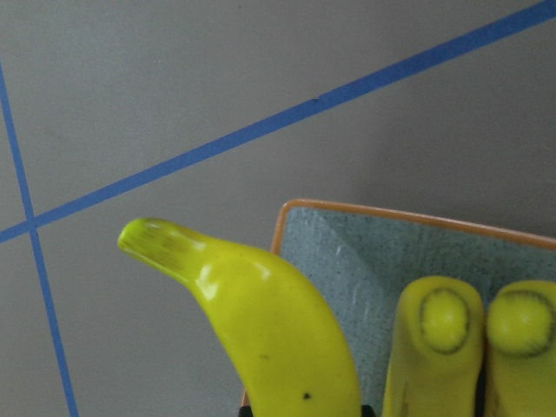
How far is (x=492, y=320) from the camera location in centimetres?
12.9

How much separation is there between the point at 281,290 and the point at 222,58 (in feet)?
0.643

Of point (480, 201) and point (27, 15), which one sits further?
point (27, 15)

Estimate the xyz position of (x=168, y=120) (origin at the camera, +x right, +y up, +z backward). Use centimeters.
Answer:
(-7.9, 6.6, -29.4)

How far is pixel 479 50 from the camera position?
21.6cm

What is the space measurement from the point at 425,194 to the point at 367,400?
11.4 cm

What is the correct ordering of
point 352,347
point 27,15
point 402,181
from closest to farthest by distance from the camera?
point 352,347
point 402,181
point 27,15

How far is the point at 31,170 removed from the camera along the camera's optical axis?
0.350 m

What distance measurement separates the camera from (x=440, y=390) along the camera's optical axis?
0.143 meters

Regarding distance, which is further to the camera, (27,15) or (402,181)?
(27,15)

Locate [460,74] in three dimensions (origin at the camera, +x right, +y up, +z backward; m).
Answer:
(0.100, 0.074, -0.219)

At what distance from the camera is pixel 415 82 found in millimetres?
228

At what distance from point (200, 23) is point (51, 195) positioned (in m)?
0.191

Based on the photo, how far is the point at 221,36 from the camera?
0.276 metres

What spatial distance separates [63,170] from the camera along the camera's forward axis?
1.102 ft

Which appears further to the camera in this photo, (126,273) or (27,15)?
(27,15)

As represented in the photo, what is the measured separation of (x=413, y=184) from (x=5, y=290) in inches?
14.40

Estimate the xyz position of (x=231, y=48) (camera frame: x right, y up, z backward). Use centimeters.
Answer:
(-3.1, 11.0, -27.3)

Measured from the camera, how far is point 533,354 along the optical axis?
0.120 meters

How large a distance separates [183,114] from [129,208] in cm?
8.5

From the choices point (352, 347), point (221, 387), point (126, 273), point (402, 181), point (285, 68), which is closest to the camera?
point (352, 347)

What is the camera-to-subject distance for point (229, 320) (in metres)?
0.135

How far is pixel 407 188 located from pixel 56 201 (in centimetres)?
28.3
